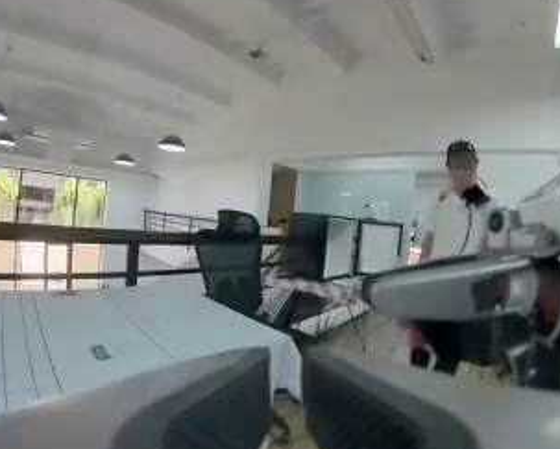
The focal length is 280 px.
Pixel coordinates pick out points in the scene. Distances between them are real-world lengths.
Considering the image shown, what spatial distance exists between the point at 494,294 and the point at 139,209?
6821 mm

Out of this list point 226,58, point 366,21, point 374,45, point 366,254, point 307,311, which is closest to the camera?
point 307,311

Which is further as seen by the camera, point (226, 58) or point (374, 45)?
point (226, 58)

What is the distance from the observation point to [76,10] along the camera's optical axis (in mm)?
2482

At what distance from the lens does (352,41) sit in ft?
10.248

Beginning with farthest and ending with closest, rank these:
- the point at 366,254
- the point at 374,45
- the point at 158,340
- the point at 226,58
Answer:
1. the point at 226,58
2. the point at 374,45
3. the point at 366,254
4. the point at 158,340

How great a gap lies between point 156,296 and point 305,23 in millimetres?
3264

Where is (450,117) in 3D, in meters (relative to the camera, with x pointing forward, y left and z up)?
(2.975, -2.099, 1.308)

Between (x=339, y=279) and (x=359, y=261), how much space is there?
0.978ft

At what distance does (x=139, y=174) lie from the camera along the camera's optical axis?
6.084 m

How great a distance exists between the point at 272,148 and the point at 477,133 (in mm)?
3057

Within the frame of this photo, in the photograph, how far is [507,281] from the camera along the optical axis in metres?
0.132

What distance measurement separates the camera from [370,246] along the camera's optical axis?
85.35 inches

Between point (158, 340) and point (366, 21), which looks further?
point (366, 21)

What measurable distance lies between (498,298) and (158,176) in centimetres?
679.1

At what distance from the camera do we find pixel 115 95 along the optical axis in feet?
14.799

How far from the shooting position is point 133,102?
15.725 feet

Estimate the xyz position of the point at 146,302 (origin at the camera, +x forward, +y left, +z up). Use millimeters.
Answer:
(1076, 551, -326)

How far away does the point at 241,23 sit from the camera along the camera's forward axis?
301.2 centimetres

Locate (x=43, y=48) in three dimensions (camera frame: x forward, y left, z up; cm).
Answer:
(296.9, 356.4, 260.0)

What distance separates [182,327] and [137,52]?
14.576ft

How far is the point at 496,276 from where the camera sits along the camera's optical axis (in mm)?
134

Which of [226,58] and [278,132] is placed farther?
[278,132]
